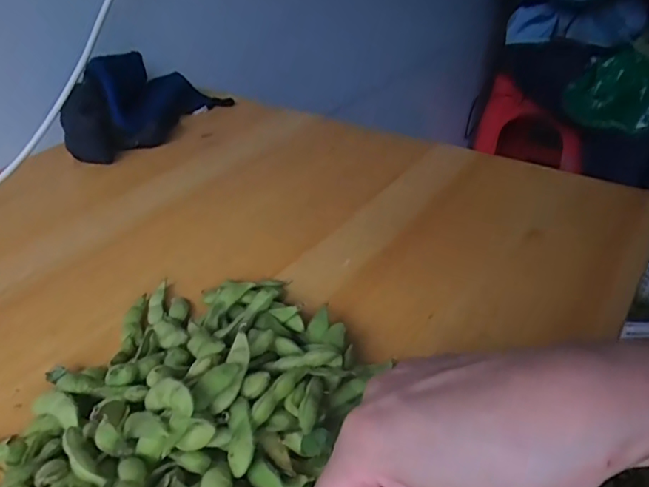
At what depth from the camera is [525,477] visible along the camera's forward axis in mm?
170

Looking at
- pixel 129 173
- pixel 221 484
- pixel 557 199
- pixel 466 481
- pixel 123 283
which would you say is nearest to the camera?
pixel 466 481

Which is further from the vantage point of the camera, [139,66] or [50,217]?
[139,66]

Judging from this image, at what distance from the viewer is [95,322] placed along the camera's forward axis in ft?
1.24

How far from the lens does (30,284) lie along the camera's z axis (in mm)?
419

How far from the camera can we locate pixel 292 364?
0.28 m

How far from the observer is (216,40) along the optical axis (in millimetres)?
738

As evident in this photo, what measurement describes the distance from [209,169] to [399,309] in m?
0.28

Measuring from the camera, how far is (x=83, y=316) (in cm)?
38.3

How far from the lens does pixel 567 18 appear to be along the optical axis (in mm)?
1629

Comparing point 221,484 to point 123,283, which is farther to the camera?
point 123,283

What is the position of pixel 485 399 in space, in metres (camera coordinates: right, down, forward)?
(0.054, 0.052, 0.179)

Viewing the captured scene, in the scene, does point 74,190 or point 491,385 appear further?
point 74,190

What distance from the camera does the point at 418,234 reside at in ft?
1.48

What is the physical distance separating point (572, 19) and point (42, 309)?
170.9 cm

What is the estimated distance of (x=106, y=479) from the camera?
23.1cm

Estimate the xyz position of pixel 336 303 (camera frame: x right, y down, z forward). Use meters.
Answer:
(0.008, 0.042, 0.376)

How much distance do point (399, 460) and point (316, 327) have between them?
0.14 meters

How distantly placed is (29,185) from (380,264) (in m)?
0.35

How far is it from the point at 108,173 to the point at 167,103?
14.0 centimetres

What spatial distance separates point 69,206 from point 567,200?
1.480 feet

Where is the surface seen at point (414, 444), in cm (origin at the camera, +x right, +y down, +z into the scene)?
(3.1, 6.8, 18.2)

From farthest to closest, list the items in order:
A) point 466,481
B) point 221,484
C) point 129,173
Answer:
point 129,173 → point 221,484 → point 466,481
